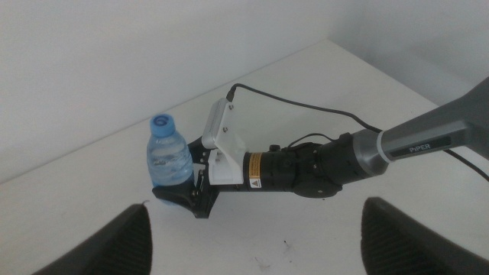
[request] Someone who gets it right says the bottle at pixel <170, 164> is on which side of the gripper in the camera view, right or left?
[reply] left
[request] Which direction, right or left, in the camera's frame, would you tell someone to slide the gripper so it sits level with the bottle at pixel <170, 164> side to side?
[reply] left
